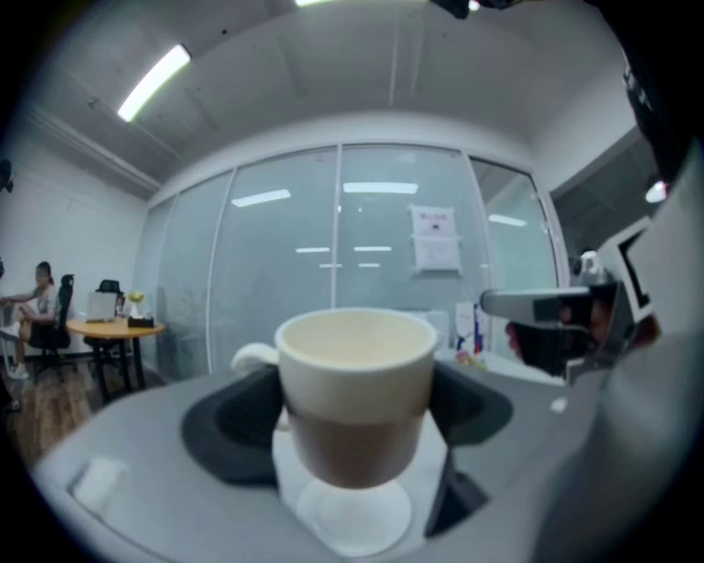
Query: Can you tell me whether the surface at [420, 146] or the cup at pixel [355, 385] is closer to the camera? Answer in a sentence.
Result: Of the cup at pixel [355, 385] and the surface at [420, 146], the one nearer the lens is the cup at pixel [355, 385].
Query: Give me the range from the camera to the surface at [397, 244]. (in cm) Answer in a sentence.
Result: The depth at the surface at [397, 244] is 103.0 cm.
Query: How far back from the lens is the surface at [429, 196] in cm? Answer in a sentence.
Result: From the look of it, the surface at [429, 196] is 106.1 cm from the camera.
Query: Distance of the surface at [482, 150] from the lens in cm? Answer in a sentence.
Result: Relative to the camera, the surface at [482, 150] sits at a depth of 108.6 cm.
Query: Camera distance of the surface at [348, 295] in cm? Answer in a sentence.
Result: The distance from the camera to the surface at [348, 295] is 100.9 cm.
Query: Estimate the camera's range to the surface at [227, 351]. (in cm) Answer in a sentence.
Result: The distance from the camera to the surface at [227, 351] is 103.7 cm.
